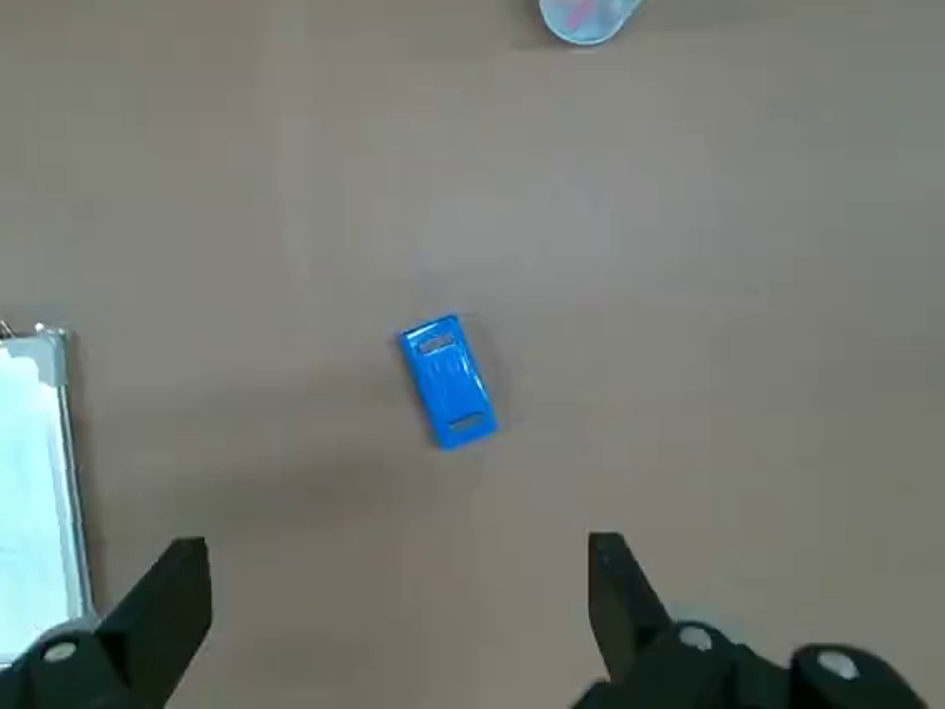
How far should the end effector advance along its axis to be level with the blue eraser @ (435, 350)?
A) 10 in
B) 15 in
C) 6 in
B
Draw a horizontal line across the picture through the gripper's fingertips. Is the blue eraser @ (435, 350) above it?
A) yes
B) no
A
